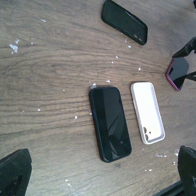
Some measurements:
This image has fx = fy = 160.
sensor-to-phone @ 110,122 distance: 331 mm
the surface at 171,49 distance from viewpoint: 539 mm
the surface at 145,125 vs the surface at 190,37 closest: the surface at 145,125
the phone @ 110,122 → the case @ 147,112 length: 127 mm
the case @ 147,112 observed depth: 405 mm
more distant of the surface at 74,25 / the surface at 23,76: the surface at 74,25
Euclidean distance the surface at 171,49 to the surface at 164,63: 84 mm
